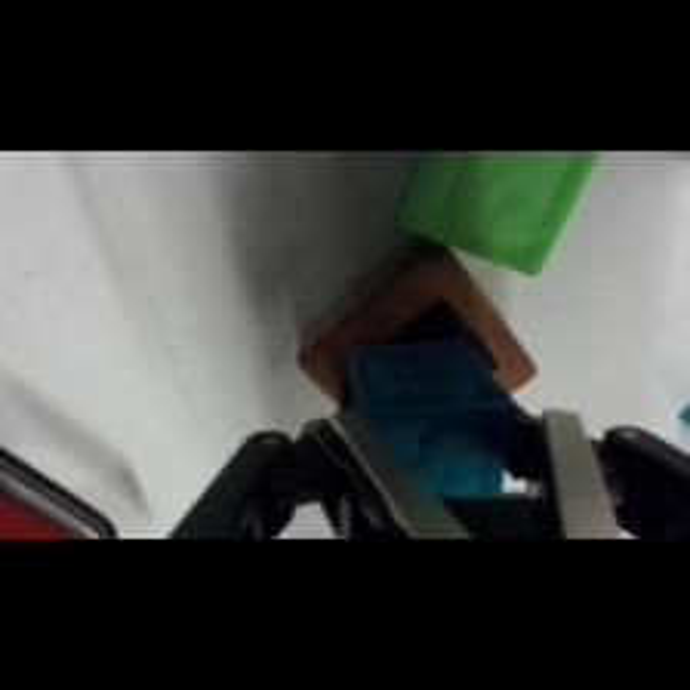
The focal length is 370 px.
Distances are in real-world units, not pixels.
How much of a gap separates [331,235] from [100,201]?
0.114 m

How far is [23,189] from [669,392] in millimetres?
381

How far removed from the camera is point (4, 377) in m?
0.210

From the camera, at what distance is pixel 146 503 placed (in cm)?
24.6

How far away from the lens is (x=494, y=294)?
0.210 meters

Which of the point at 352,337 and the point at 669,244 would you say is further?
the point at 669,244

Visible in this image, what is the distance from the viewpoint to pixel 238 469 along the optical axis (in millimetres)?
97

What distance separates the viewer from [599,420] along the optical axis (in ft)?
0.795

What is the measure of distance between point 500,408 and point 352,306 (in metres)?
0.084

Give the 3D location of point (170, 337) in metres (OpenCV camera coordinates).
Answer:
(-0.098, -0.007, 0.208)

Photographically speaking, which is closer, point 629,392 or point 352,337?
point 352,337

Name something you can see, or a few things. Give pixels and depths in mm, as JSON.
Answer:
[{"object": "green cube", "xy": [494, 201], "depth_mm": 145}, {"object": "wooden block", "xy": [463, 315], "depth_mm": 175}, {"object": "small dark teal-blue cube", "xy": [432, 414], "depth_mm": 122}]

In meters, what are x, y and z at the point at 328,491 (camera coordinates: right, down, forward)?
(-0.005, 0.040, 0.105)

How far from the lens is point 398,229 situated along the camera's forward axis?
0.195m

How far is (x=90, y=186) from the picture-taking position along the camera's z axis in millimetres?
179

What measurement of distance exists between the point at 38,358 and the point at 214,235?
0.403ft

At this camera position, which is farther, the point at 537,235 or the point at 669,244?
the point at 669,244

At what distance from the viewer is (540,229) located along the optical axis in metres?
0.149
